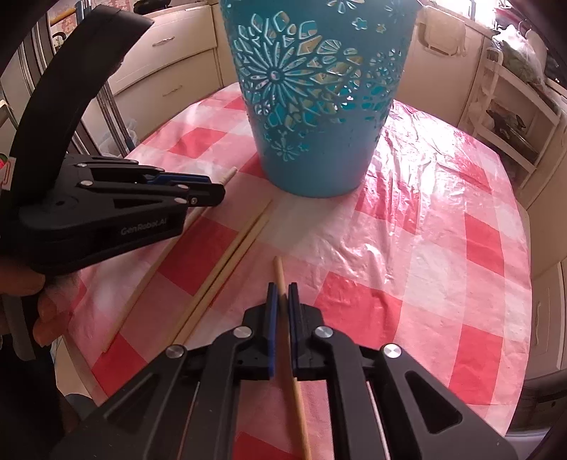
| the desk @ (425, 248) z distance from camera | 141 mm |
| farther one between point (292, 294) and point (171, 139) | Point (171, 139) |
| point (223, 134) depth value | 230 mm |
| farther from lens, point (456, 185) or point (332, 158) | Point (456, 185) |
